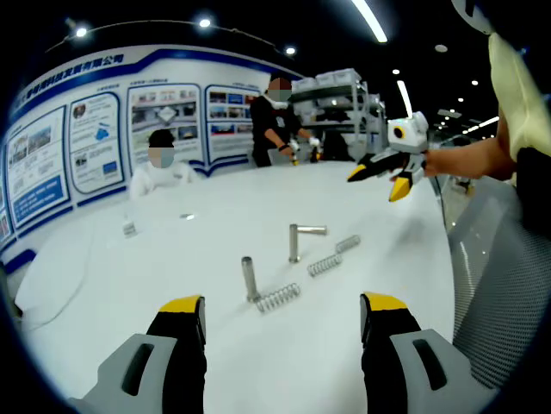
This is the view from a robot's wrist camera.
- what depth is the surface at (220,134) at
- 2211 mm.
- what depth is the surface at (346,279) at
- 219 mm.
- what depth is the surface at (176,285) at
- 214 mm.
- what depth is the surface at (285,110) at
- 1438 mm.
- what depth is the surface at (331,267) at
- 246 mm.
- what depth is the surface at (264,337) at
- 147 mm.
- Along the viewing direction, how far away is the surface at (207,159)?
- 2188 mm.
